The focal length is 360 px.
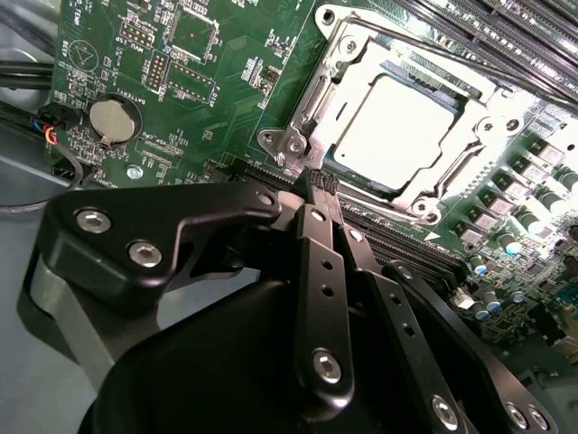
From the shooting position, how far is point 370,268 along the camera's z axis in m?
0.111

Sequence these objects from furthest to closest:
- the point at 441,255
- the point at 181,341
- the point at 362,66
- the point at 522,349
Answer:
the point at 522,349 > the point at 441,255 > the point at 362,66 > the point at 181,341

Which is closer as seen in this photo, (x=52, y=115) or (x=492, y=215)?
(x=52, y=115)

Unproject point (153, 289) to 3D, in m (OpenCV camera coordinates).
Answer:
(-0.026, 0.014, 0.069)

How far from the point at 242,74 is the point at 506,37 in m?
0.105

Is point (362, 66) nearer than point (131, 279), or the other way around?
point (131, 279)

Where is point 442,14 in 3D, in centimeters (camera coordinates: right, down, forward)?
(5.8, -7.5, 13.3)

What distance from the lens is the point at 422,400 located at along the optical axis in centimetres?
6.6

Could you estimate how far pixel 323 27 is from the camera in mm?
139

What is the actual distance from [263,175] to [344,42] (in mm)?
69

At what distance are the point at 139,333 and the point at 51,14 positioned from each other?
16.1 cm

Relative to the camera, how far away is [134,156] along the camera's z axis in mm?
177

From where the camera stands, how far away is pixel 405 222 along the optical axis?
0.623 ft

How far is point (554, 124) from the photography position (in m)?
0.156

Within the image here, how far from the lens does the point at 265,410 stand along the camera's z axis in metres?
0.060

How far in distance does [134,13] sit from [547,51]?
0.535 feet

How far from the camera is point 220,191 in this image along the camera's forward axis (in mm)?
105
